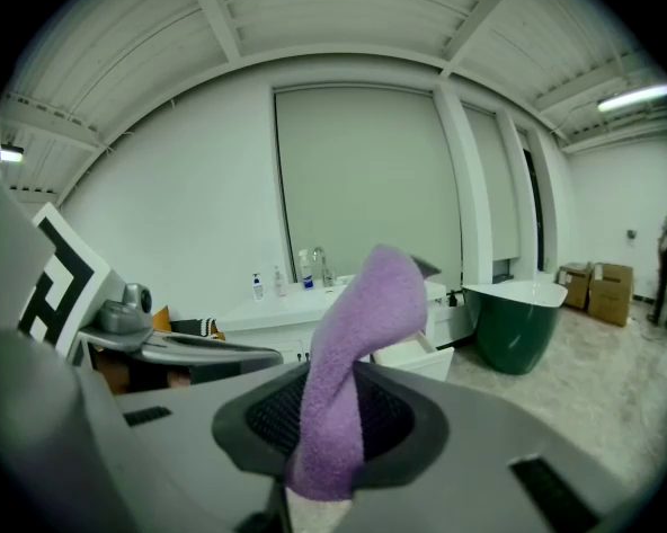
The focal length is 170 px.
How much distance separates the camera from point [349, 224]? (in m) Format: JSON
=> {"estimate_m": 1.279}
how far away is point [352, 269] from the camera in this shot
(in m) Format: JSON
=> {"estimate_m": 1.322}
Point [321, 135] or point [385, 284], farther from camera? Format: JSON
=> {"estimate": "point [321, 135]"}
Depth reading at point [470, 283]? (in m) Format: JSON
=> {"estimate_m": 1.331}
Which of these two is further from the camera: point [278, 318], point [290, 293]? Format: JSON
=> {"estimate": "point [290, 293]"}
